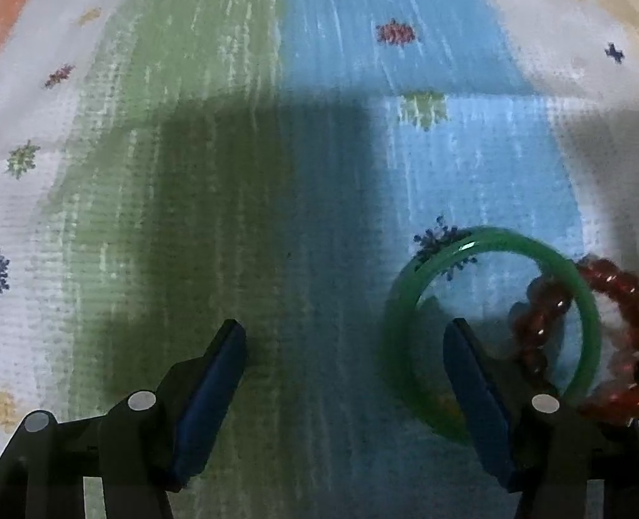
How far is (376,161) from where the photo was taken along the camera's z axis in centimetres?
14.2

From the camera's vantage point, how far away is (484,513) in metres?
0.105

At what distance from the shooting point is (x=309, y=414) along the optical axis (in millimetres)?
118

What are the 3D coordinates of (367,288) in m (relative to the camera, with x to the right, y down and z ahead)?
(0.016, 0.010, 0.130)

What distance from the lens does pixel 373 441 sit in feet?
0.376

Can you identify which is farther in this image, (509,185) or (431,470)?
(509,185)

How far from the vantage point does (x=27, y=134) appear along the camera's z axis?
152 millimetres

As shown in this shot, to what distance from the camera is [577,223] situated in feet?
0.423

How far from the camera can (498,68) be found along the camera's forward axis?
6.08 inches

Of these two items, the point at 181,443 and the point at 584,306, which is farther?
the point at 584,306

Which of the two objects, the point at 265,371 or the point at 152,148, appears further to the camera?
the point at 152,148

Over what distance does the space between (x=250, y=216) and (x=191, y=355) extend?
0.175 feet

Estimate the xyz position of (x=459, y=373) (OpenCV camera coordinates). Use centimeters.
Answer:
(3.8, 3.2, 10.0)

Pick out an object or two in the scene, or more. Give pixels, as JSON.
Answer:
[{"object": "green bangle", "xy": [401, 314]}]

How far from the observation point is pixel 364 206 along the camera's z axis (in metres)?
0.138

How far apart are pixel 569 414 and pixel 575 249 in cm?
8.4

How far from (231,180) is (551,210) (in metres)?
0.126

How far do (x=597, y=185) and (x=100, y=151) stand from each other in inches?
8.56
